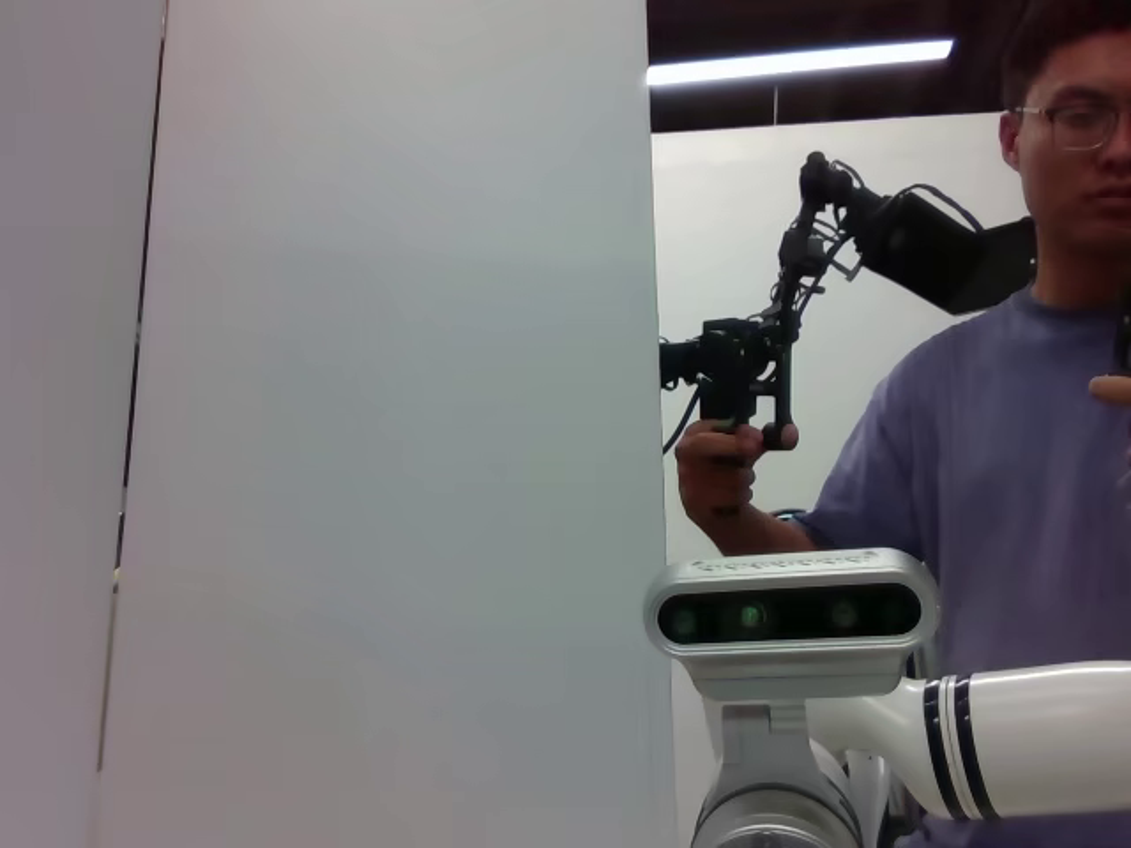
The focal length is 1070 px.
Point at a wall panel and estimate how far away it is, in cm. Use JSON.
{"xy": [389, 424], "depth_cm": 81.0}
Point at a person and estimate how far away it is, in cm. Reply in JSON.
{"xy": [990, 460], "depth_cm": 101.1}
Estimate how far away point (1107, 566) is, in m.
0.910
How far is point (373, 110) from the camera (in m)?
0.865
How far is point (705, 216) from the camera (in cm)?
387.9
